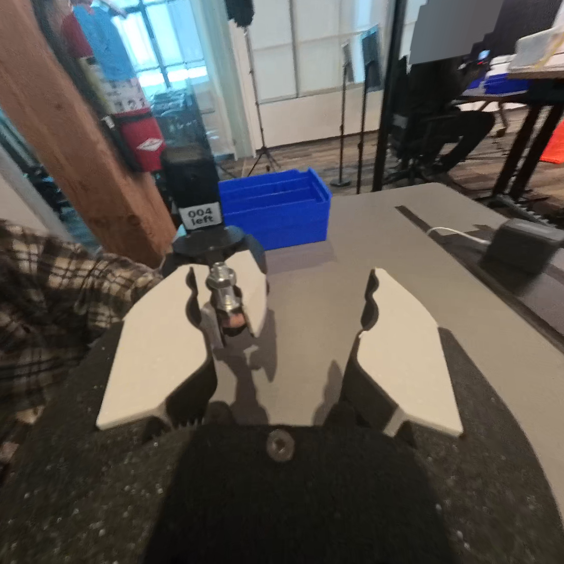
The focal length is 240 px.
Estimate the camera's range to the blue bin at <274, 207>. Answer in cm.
44.8
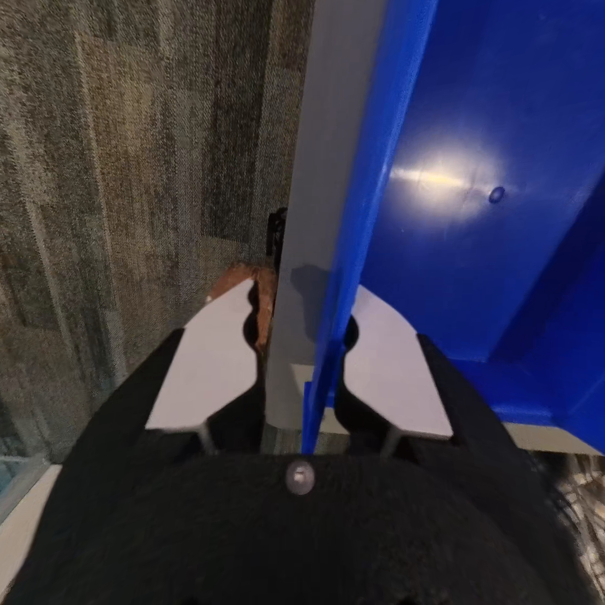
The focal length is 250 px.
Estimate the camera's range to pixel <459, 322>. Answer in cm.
21.3
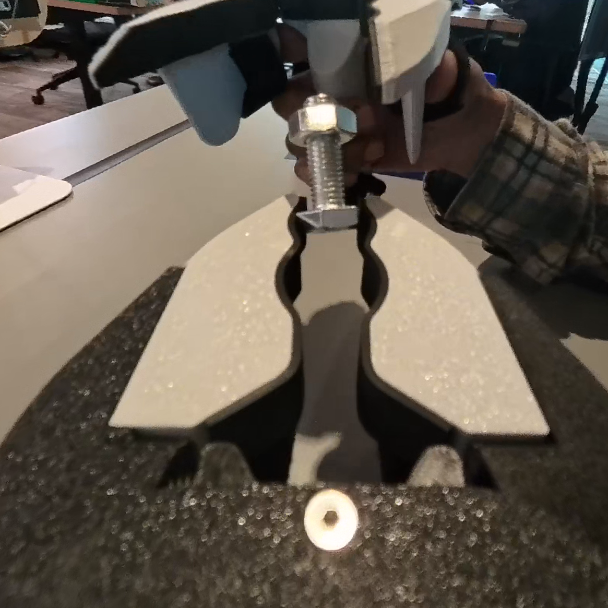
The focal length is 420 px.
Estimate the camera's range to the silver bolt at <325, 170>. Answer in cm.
10.1
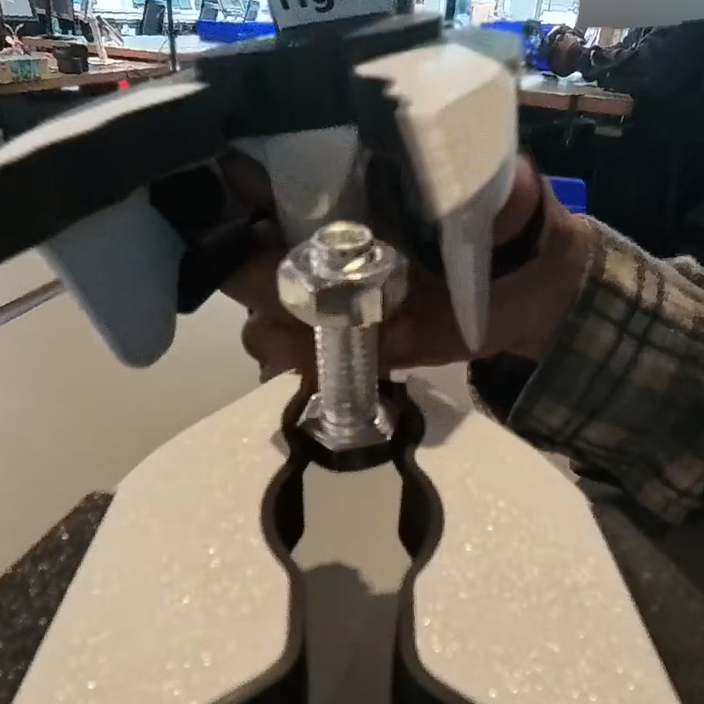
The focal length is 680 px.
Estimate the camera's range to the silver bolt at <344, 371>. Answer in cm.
10.6
